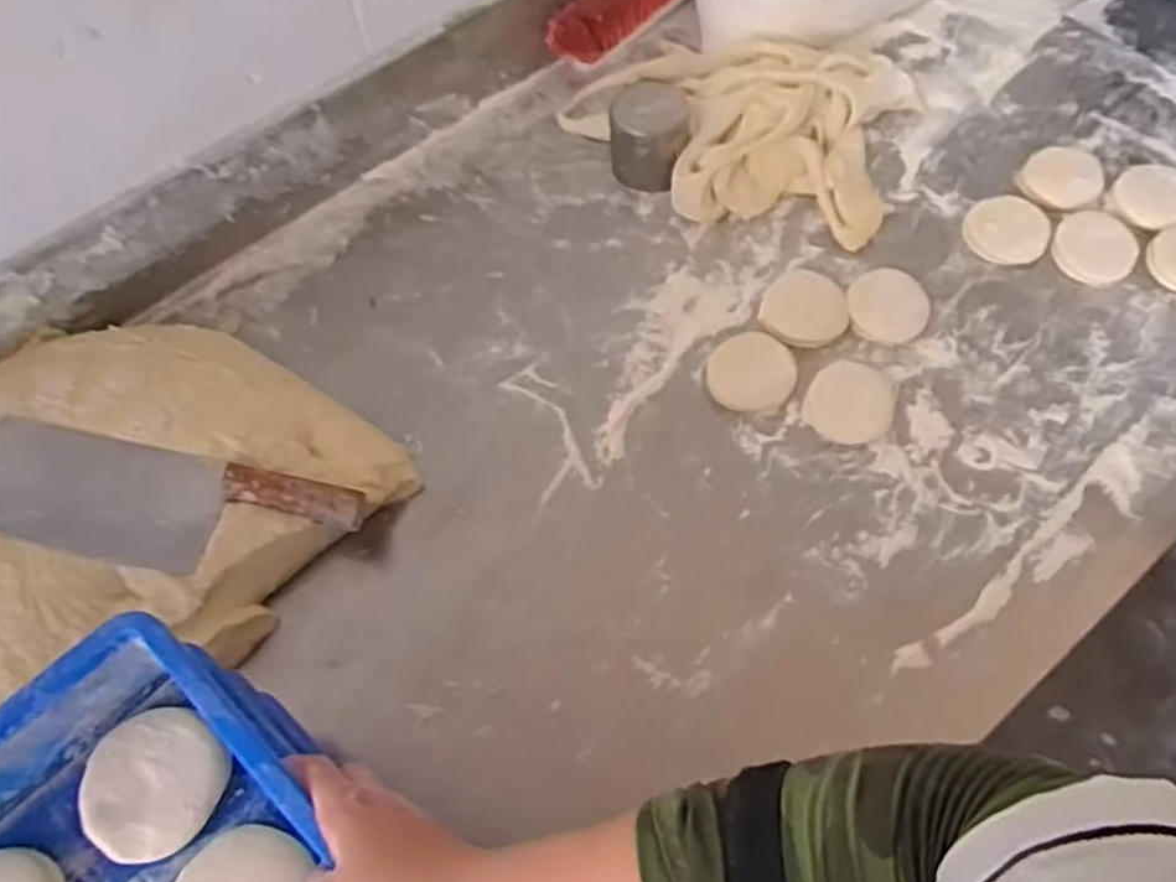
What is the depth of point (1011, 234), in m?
0.841
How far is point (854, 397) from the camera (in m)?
0.761
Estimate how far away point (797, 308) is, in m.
0.809
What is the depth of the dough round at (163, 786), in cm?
47.8
